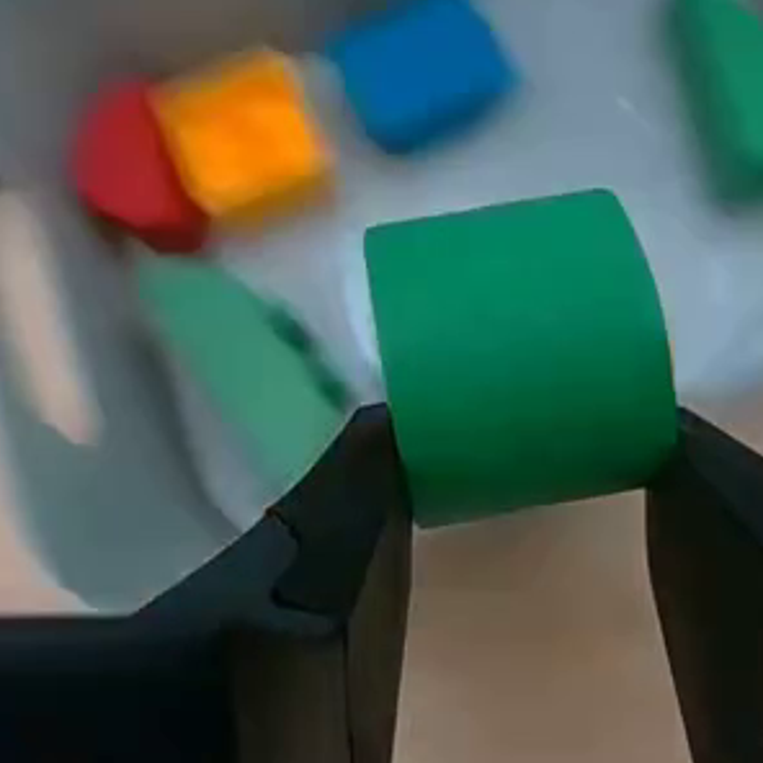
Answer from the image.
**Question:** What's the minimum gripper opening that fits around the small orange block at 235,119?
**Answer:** 3.2 centimetres

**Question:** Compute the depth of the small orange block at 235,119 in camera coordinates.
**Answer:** 19.4 centimetres

